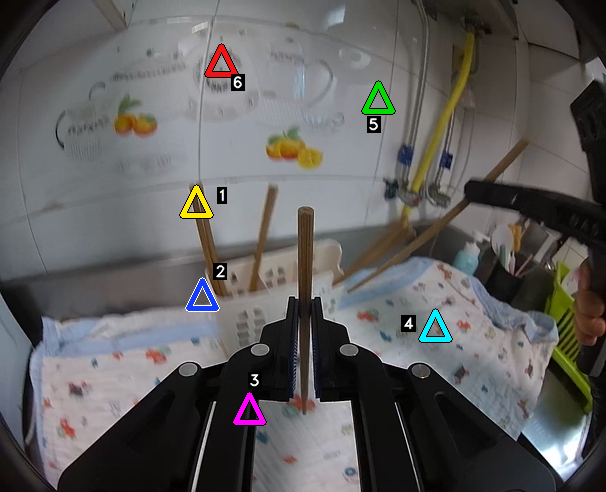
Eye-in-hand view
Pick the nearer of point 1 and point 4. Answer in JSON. {"estimate": "point 1"}
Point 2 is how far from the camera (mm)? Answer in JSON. {"estimate_mm": 364}
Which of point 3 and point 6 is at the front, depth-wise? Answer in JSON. {"estimate": "point 3"}
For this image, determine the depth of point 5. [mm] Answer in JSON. {"estimate_mm": 357}
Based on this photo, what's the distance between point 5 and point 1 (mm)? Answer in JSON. {"estimate_mm": 362}
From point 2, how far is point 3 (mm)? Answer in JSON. {"estimate_mm": 351}
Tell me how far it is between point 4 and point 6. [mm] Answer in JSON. {"estimate_mm": 591}
